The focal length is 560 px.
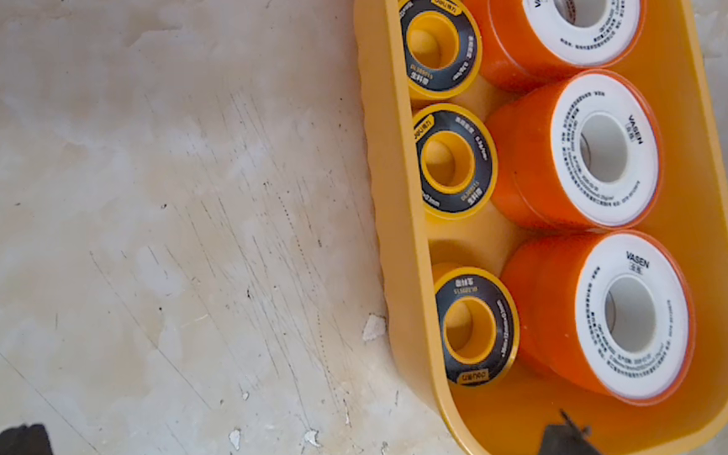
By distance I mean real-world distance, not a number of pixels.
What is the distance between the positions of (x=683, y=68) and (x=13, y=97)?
0.31m

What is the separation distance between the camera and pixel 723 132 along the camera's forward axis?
1.253 ft

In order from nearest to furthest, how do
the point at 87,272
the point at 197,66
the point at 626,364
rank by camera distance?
1. the point at 87,272
2. the point at 197,66
3. the point at 626,364

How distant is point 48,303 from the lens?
22.6 centimetres

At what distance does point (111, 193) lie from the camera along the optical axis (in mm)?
237

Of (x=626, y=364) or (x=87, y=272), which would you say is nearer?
(x=87, y=272)

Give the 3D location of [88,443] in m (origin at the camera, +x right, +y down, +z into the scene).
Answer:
(-0.115, 0.083, 0.233)

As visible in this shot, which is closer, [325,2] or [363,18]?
[363,18]

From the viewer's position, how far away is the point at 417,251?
22.3cm

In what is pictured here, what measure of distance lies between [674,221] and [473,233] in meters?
0.10

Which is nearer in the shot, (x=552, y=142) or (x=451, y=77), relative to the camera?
(x=552, y=142)

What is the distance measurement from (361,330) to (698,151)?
17.7 cm

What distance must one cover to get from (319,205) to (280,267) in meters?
0.03

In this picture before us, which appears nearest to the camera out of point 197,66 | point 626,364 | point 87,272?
point 87,272

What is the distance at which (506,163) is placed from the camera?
29.1 cm

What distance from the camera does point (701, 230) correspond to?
298mm

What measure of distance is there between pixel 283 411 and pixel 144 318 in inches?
2.95

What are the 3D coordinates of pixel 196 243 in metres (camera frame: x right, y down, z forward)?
(-0.078, 0.006, 0.252)

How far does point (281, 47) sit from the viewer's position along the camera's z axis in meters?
0.27

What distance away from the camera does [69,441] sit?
0.753ft

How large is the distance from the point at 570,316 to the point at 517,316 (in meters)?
0.04

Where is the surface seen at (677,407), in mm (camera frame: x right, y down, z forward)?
(135, 72, 288)

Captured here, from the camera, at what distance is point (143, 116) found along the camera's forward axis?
0.24m
